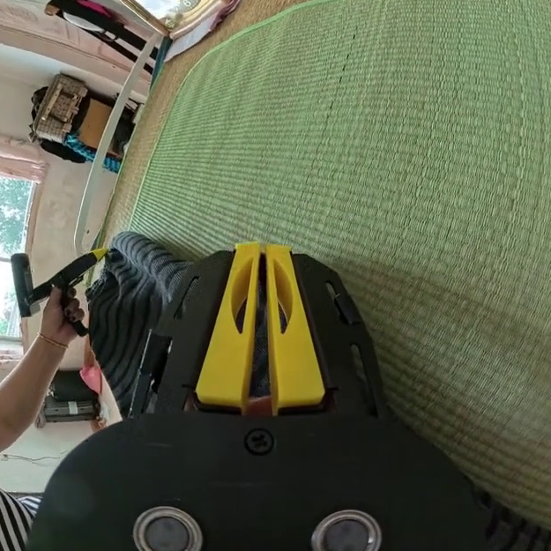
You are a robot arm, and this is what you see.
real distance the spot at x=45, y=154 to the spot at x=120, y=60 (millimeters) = 1556
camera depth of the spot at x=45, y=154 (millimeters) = 1651
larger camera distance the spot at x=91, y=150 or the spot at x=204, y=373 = spot at x=91, y=150
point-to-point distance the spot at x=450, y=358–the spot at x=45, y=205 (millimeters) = 3230
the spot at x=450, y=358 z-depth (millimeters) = 127
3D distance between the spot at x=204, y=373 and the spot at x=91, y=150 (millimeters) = 2469
